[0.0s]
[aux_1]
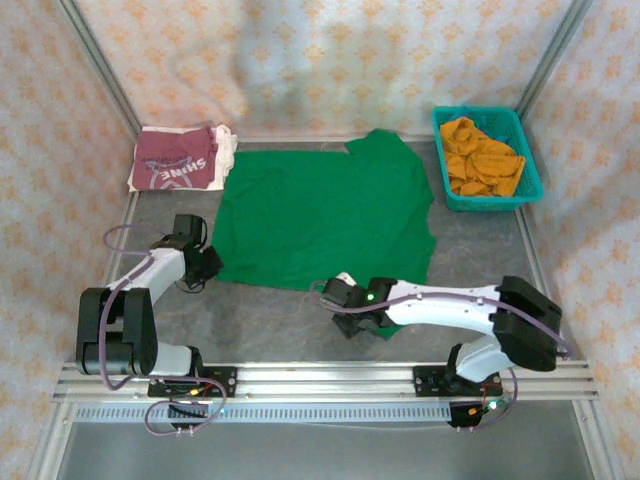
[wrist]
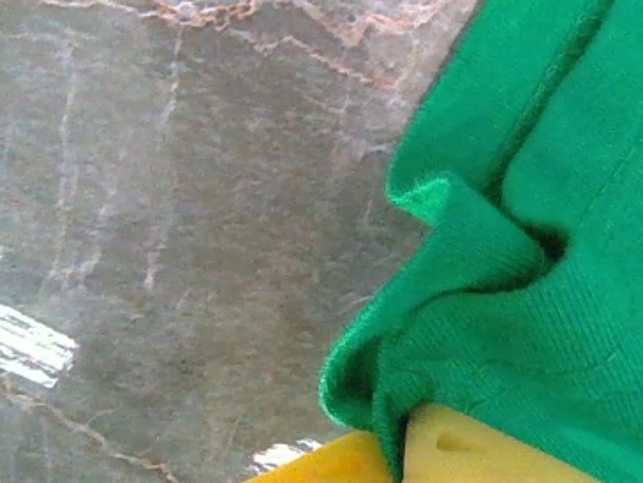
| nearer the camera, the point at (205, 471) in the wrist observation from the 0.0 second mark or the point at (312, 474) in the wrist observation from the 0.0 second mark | point at (312, 474) in the wrist observation from the 0.0 second mark |
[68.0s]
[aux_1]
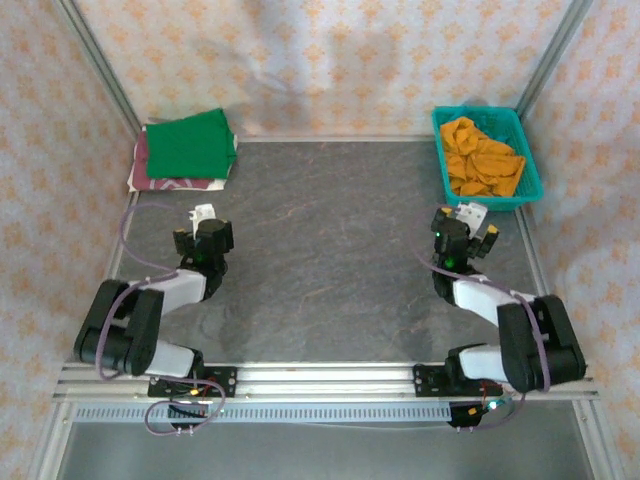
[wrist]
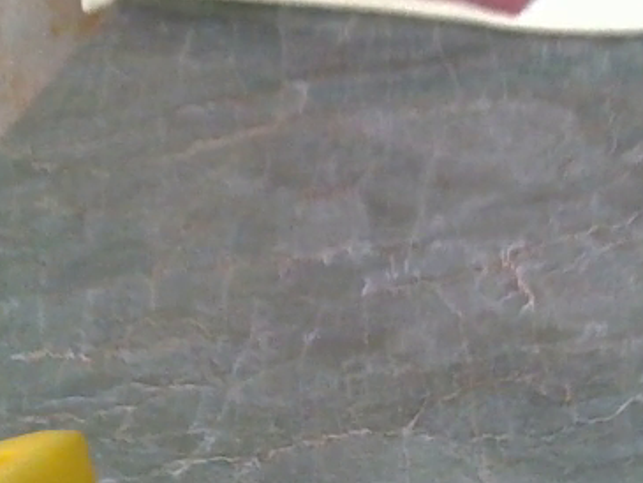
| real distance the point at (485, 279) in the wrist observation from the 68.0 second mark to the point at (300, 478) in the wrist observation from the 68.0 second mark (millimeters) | 74 |
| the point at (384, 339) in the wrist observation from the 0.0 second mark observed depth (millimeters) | 97 |
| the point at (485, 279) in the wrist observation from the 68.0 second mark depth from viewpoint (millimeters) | 200 |
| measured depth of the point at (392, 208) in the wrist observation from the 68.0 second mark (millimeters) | 223 |
